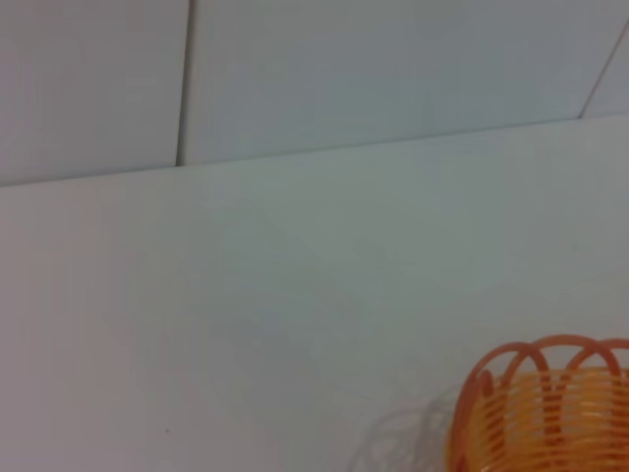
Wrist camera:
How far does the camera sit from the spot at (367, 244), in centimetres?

About 33.1 cm

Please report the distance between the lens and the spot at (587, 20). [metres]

About 0.466 m

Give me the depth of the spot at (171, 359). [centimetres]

About 24.2 cm

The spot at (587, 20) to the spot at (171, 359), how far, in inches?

About 16.3 in

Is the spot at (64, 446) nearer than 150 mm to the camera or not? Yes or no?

No

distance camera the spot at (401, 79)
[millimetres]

About 404 mm

